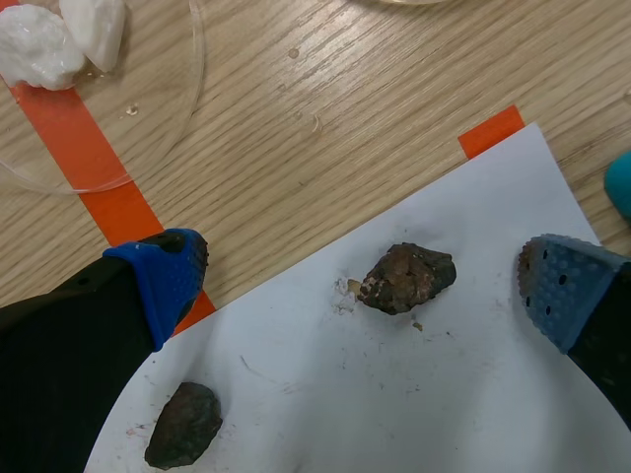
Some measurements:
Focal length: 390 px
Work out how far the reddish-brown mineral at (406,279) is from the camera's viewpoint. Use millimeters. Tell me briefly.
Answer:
The depth is 108 millimeters.
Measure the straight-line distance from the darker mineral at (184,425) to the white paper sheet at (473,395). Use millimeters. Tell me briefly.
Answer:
It's about 94 millimeters.
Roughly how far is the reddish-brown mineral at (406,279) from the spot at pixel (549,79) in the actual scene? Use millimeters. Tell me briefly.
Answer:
That's roughly 75 millimeters.
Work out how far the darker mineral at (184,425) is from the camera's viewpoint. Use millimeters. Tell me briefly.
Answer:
Roughly 122 millimeters from the viewpoint.
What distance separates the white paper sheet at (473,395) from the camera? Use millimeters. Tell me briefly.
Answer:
Roughly 128 millimeters from the viewpoint.
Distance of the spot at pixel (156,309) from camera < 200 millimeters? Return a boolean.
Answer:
True
